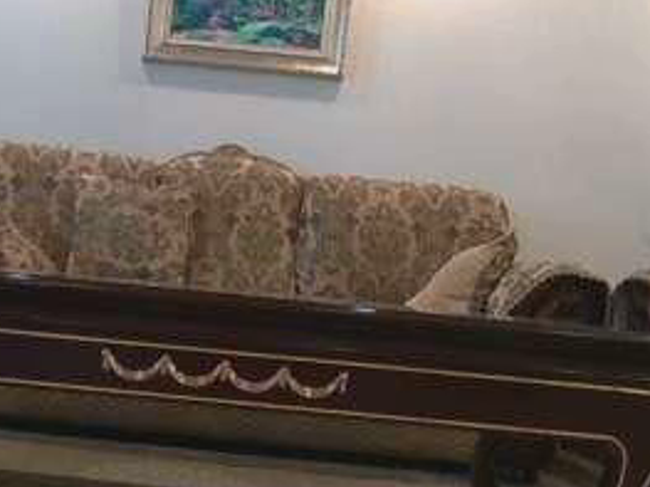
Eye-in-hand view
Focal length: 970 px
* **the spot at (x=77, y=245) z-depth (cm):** 336
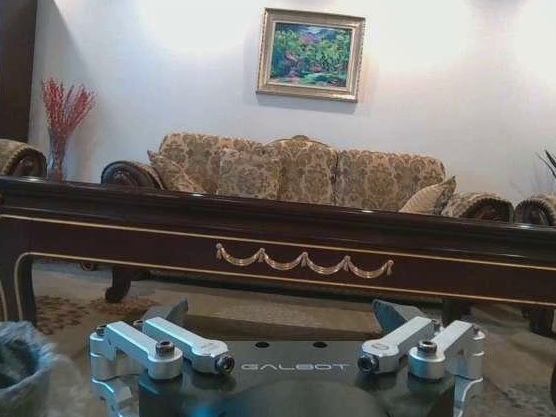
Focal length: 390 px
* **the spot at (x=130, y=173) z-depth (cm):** 220
